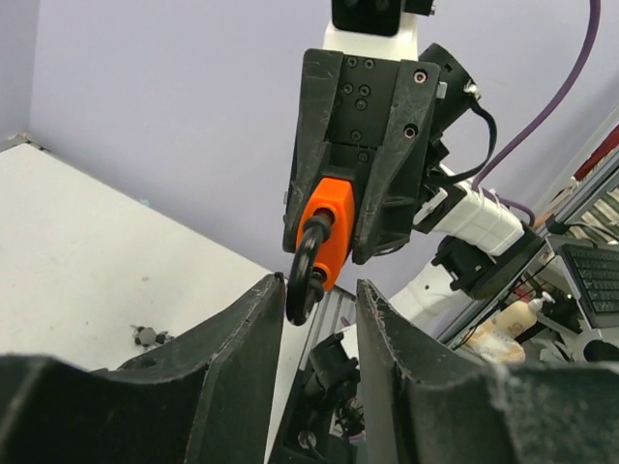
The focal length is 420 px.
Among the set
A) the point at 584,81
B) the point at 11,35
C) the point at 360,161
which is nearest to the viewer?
the point at 360,161

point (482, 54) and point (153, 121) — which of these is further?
point (153, 121)

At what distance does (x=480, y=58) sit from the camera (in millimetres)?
723

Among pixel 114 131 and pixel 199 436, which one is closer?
pixel 199 436

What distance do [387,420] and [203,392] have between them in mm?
29

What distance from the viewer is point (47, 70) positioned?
2.837ft

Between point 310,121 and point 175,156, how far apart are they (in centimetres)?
73.8

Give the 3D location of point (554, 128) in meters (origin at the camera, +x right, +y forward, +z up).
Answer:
(0.460, 0.758, 0.195)

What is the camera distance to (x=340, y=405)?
68.8 centimetres

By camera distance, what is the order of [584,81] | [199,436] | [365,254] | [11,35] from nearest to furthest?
[199,436] → [365,254] → [584,81] → [11,35]

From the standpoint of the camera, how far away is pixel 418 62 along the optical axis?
0.724 feet

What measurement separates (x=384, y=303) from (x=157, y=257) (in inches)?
30.25

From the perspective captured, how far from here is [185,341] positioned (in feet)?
0.293

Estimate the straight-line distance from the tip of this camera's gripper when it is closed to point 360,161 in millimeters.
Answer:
103

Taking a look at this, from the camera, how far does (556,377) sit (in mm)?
32

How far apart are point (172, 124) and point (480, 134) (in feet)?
1.980

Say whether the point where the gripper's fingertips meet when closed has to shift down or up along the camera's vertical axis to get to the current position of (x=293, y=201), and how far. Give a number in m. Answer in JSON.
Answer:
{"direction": "up", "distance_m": 0.033}

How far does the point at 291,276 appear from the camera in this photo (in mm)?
139

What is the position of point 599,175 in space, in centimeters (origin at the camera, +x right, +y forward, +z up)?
(49.3, 68.2, 9.6)

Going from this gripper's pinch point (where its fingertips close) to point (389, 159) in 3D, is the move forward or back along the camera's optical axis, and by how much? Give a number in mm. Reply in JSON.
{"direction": "forward", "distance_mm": 55}

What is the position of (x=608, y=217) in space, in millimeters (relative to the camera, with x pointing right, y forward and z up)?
(505, 674, 25)

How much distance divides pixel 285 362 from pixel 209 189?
15.79 inches

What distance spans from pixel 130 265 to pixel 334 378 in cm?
42.4

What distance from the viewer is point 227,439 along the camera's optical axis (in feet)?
0.262

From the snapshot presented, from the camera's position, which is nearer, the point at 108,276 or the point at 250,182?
the point at 108,276

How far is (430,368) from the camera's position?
7.0 cm

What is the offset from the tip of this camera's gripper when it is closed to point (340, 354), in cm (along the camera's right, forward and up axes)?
(4.5, 47.9, -16.6)
